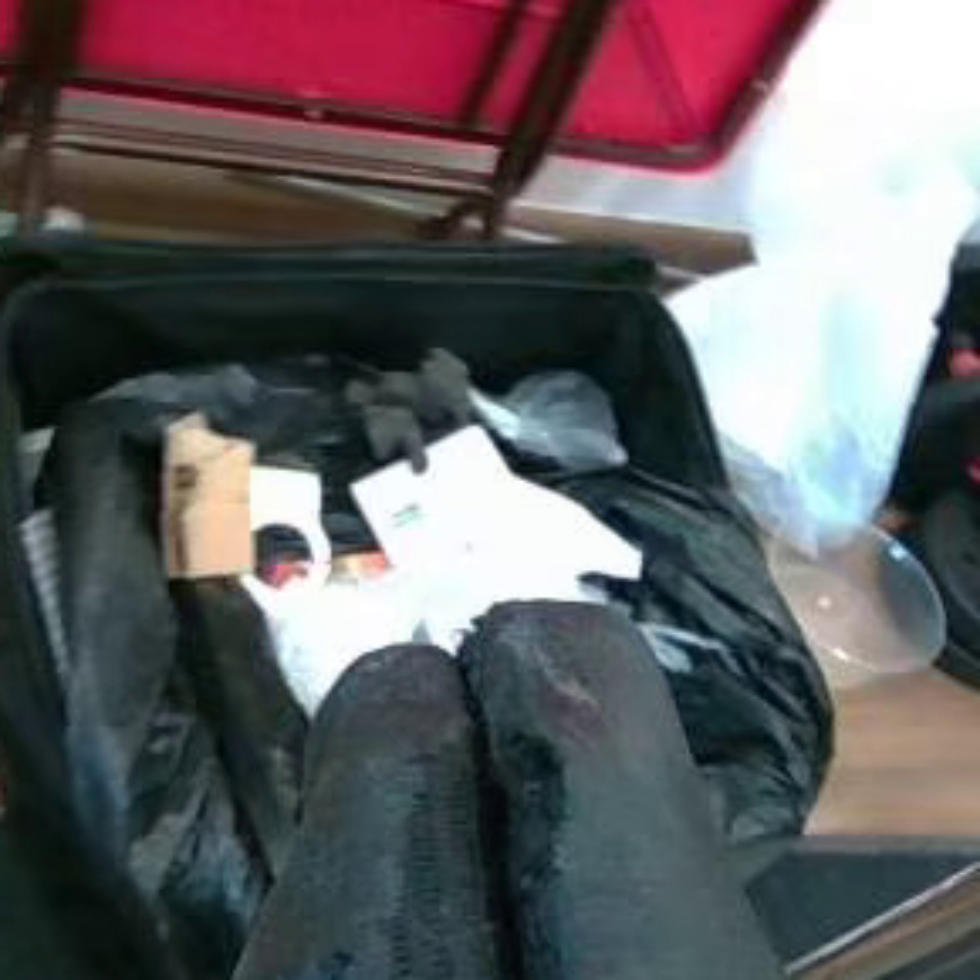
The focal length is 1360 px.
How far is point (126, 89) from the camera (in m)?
1.005
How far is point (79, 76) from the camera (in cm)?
99.0
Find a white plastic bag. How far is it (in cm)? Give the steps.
Pixel: (809, 339)
Opposite edges: (688, 291), (923, 367)
Span in the image = √((923 - 688)² + (367 - 291)²) = 247 px
Actual span ≈ 21.0 cm
Depth = focal length × actual span / span in the image = 1360 × 21.0 / 247 = 115.6 cm
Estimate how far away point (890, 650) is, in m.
1.184
